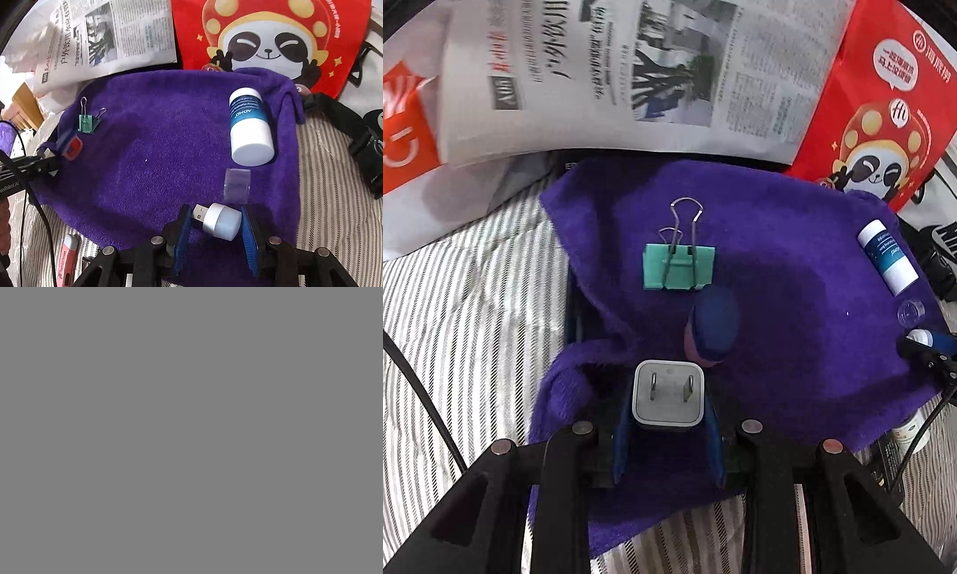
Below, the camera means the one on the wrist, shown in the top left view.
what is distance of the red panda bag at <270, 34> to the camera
0.129m.
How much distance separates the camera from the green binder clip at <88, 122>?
0.178m.
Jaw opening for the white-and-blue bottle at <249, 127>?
0.035m.
